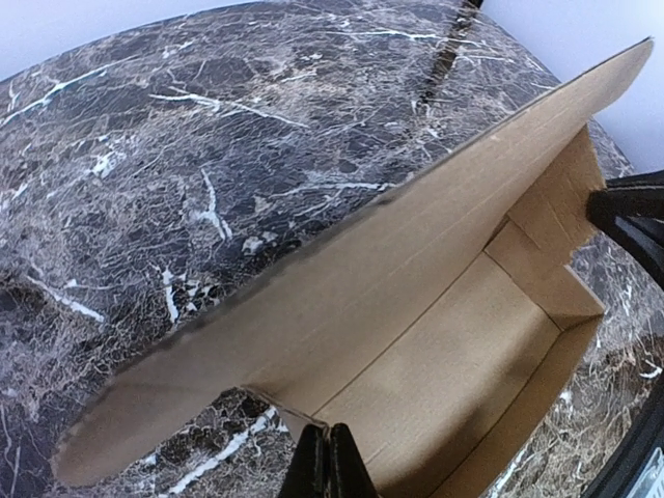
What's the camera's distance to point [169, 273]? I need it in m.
0.238 m
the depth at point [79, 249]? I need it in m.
0.232 m
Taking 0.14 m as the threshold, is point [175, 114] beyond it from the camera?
yes
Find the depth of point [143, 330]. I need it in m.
0.217 m
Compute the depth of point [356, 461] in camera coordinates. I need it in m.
0.071 m
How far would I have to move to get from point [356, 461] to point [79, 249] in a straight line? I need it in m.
0.260 m
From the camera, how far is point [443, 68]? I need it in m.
0.415 m
